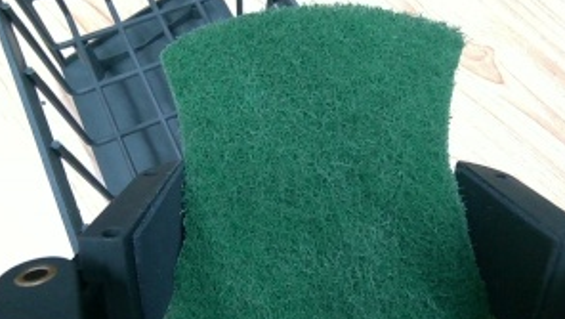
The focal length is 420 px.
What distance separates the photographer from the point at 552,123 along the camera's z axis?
25.3cm

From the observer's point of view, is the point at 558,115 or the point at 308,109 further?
the point at 558,115

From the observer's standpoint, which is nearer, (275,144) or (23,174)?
(275,144)

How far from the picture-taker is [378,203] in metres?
0.084

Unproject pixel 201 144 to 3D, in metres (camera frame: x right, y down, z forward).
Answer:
(-0.018, -0.003, 0.091)

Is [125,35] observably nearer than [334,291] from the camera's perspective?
No

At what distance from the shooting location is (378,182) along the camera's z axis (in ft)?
0.282

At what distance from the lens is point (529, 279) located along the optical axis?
0.070m

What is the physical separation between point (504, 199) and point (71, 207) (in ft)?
0.340

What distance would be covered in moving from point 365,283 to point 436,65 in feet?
0.173

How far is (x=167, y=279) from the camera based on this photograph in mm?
80

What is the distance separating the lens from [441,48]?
0.098 m

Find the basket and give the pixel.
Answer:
(105, 90)

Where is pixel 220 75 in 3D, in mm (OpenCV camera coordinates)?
(-14, -19, 96)

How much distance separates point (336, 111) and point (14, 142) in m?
0.203

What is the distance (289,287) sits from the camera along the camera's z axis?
79mm

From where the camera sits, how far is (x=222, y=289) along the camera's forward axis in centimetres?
8.0

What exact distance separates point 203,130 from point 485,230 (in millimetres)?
62
